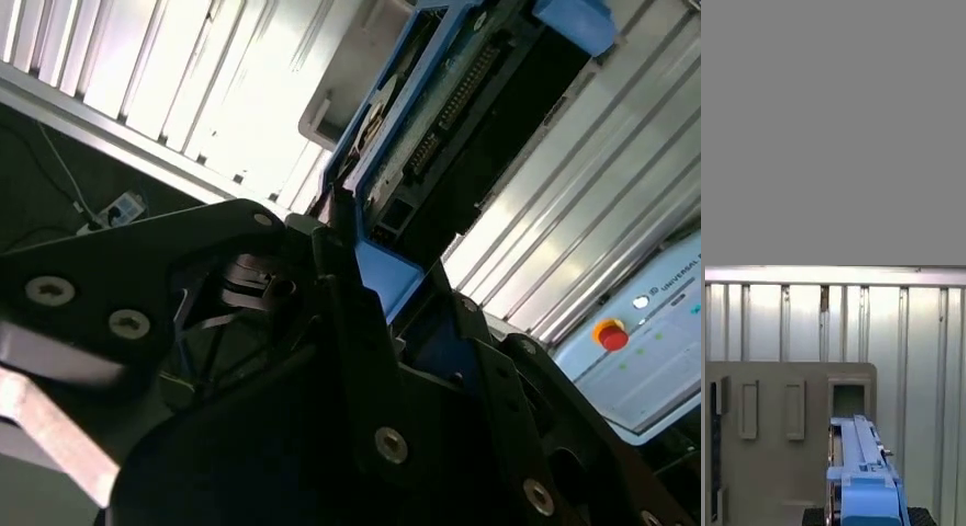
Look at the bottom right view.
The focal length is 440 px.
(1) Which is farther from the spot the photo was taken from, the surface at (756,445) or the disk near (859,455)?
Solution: The surface at (756,445).
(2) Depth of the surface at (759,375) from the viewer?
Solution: About 43.5 cm.
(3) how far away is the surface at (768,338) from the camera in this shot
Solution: About 44.1 cm.
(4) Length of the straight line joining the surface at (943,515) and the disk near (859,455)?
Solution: About 31.1 cm.
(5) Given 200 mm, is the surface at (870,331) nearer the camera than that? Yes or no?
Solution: No.
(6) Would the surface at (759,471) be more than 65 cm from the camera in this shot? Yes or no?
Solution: No.
